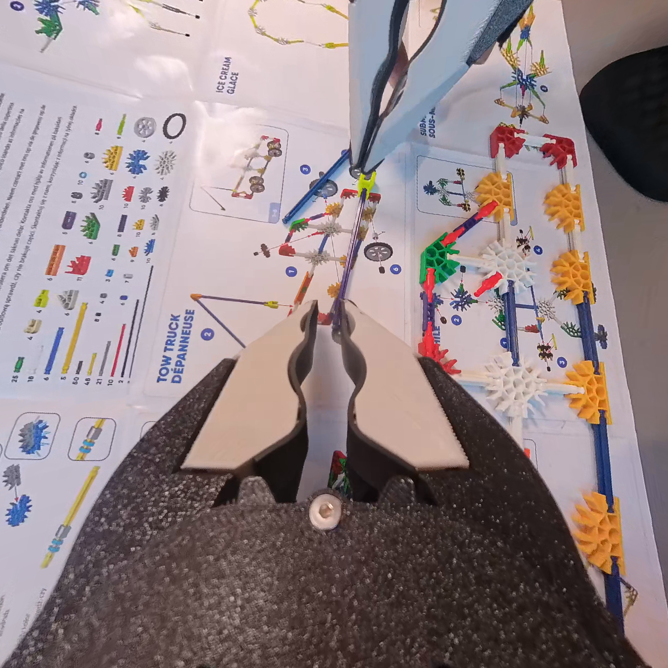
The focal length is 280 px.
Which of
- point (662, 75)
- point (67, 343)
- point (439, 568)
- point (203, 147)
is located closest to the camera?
point (439, 568)

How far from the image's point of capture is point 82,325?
0.145m

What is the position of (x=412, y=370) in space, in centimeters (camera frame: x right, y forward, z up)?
(2.5, 9.1, -1.2)

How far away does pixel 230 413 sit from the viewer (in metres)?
0.076

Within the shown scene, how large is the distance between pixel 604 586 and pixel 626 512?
0.042m

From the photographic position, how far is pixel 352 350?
0.107 m

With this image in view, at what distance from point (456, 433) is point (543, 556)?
0.087 feet

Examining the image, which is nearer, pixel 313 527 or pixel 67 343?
pixel 313 527

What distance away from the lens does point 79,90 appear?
0.563 feet

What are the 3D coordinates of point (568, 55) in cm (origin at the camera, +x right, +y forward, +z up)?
(20.0, 24.1, 23.9)

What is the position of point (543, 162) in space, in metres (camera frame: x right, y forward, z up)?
(0.158, 0.212, 0.130)

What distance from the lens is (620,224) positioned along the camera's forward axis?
0.683 ft

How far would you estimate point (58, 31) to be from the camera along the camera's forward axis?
0.176m

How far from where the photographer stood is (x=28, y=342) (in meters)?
0.139

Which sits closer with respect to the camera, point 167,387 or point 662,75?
point 167,387

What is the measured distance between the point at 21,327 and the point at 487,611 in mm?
208

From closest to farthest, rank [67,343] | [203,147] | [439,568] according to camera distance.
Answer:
[439,568] → [67,343] → [203,147]

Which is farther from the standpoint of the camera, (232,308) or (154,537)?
(232,308)

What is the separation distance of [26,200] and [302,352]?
7.22 inches

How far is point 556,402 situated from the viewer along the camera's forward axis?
17.1 centimetres

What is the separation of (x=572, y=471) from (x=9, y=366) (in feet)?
0.990

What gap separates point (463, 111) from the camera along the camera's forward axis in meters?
0.212

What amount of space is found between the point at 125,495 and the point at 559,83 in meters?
0.375
